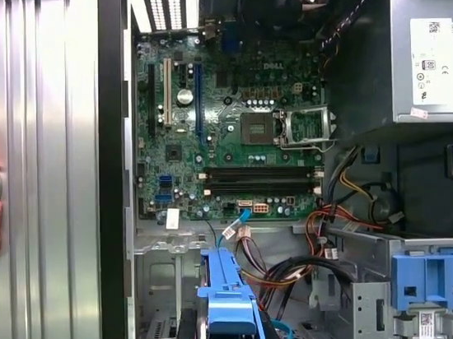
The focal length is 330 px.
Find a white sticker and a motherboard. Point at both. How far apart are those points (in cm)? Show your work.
White sticker: pixel (433, 35), depth ≈ 29.1 cm
Motherboard: pixel (230, 118), depth ≈ 43.0 cm
Gap across the image ≈ 17.7 cm
Depth gap = 43.0 - 29.1 = 13.9 cm
Distance = sqrt(gap across the image^2 + depth gap^2) = sqrt(17.7^2 + 13.9^2) = 22.5 cm
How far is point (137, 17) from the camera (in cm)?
39.1
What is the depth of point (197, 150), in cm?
42.8
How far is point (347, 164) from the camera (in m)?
0.42
